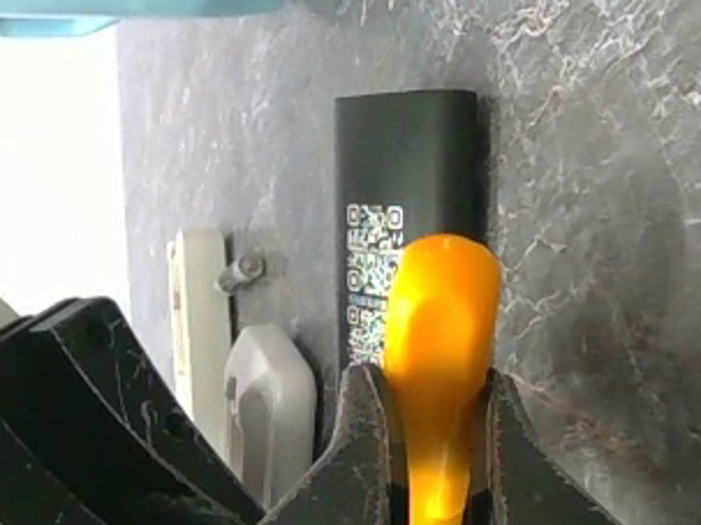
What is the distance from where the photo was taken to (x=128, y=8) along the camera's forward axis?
0.27 metres

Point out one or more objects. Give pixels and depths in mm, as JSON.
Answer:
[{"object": "orange-handled screwdriver", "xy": [433, 350], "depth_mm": 126}]

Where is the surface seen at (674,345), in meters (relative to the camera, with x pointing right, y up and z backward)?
(0.046, -0.012, -0.124)

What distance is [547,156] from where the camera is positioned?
0.509 ft

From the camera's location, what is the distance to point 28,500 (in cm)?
21.5

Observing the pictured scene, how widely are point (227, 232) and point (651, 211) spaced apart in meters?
0.29

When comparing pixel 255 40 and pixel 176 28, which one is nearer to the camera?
pixel 255 40

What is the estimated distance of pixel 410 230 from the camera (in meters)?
0.18

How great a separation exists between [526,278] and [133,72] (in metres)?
0.59

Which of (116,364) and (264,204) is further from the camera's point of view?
(264,204)

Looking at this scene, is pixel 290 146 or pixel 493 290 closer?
pixel 493 290

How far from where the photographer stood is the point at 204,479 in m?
0.24

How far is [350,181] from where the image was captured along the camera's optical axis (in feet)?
0.65

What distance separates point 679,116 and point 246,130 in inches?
10.27

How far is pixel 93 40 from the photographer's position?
2.870 feet

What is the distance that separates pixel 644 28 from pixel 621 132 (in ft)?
0.05

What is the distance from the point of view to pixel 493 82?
0.565 feet

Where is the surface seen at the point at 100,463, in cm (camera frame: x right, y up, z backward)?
(-6.3, -5.2, -23.9)
